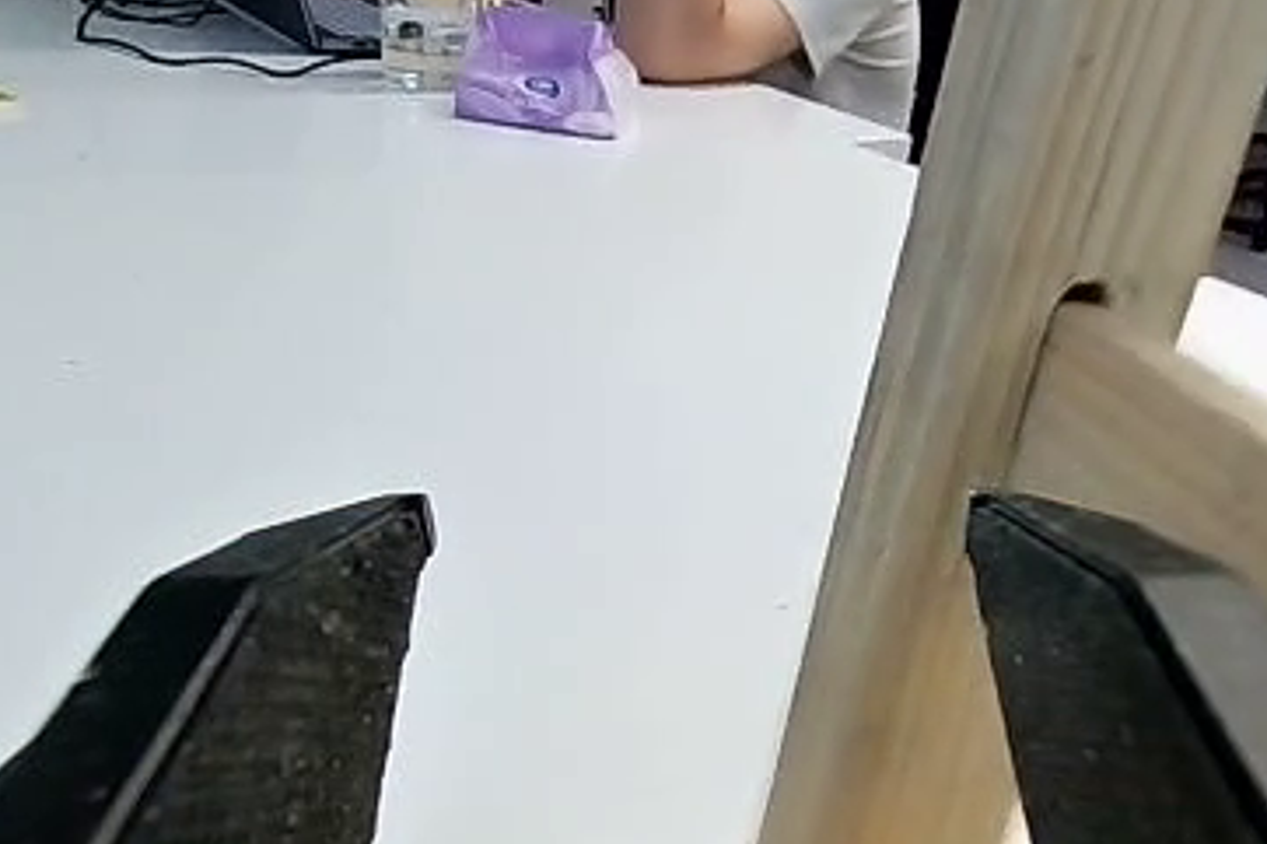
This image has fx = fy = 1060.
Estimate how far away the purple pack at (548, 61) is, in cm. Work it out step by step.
True size ≈ 7.6 cm
Opposite edges: (539, 127), (556, 16)
Apparent size = √((556 - 539)² + (127 - 16)²) = 112 px
Distance from the camera = focal length × true size / apparent size = 1060 × 7.6 / 112 = 71.9 cm
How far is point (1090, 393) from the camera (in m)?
0.12
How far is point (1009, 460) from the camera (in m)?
0.13
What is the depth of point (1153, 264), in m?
0.12
